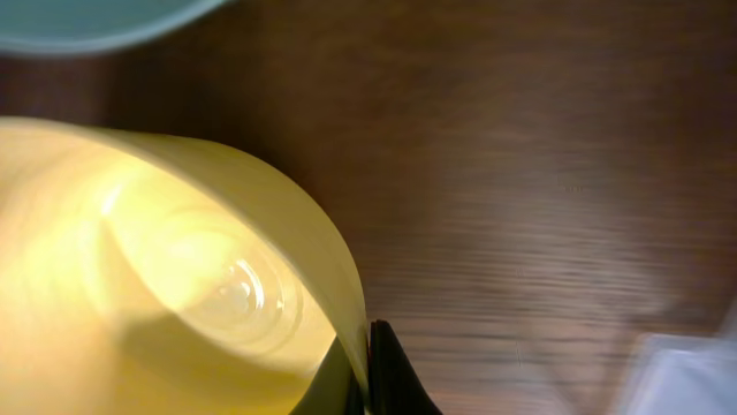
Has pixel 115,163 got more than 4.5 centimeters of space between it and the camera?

yes

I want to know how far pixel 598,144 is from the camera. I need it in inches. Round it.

about 4 inches

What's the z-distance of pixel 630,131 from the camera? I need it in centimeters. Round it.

about 11 centimeters

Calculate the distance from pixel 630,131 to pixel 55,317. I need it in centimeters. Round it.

about 18 centimeters

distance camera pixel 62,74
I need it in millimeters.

about 108 millimeters

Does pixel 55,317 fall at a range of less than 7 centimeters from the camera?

no

